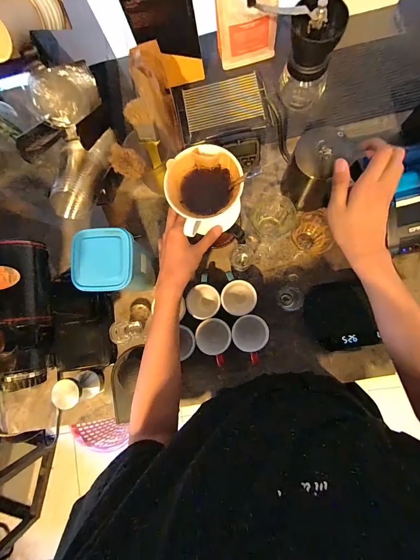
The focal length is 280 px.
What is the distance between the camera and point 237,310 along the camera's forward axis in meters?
0.495

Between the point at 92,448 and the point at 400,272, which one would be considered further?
the point at 92,448

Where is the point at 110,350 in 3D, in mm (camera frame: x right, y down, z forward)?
(-202, 143, 562)

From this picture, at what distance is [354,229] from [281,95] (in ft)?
1.264

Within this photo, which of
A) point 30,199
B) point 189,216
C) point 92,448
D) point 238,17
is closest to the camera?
point 189,216

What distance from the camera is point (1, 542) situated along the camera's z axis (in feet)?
3.939

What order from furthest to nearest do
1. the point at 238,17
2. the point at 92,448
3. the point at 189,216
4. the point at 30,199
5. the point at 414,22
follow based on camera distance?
the point at 92,448 > the point at 30,199 > the point at 414,22 > the point at 238,17 > the point at 189,216

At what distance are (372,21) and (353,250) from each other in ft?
1.973

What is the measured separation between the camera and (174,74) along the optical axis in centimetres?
57.4

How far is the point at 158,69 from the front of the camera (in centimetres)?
54.9

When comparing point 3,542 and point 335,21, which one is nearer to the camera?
point 335,21

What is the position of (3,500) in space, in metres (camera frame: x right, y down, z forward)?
(-0.924, 0.988, 1.240)

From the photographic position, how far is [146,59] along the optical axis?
0.521 metres

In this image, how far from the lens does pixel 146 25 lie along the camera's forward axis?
0.484 metres

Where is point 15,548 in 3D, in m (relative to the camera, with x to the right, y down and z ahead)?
(-0.859, 1.184, 1.222)

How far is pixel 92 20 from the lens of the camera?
0.560m

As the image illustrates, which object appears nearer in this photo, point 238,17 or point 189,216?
point 189,216

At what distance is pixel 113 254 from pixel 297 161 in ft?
1.071

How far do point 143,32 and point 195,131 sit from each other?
0.591 ft

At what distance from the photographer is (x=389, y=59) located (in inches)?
25.08

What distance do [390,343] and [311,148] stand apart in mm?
310

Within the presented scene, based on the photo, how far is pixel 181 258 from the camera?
436mm

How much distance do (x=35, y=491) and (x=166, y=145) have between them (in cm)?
164.4
